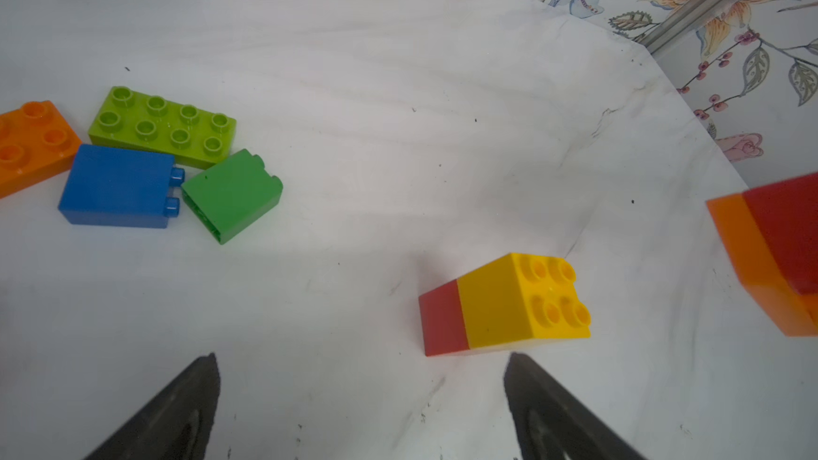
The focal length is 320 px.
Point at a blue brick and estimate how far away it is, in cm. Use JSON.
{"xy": [119, 185], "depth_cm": 14.2}
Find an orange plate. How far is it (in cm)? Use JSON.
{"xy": [34, 136], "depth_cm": 14.3}
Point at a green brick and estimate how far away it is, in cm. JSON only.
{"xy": [144, 122], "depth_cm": 16.2}
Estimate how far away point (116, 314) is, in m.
0.134
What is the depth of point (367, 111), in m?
0.247
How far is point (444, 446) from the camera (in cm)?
16.1
